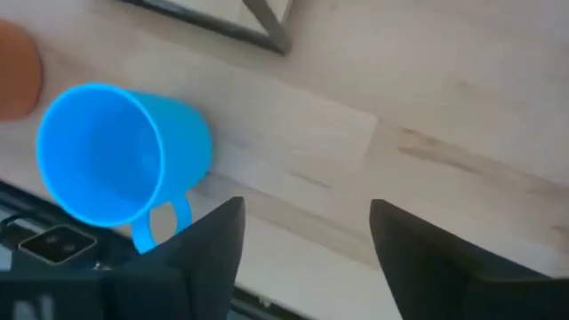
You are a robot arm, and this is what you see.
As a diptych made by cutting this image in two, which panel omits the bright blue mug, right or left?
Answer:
right
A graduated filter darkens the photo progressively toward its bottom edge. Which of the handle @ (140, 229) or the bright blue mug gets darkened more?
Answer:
the handle
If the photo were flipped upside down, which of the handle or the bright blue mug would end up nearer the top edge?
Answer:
the handle
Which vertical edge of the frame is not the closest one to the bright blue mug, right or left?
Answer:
right
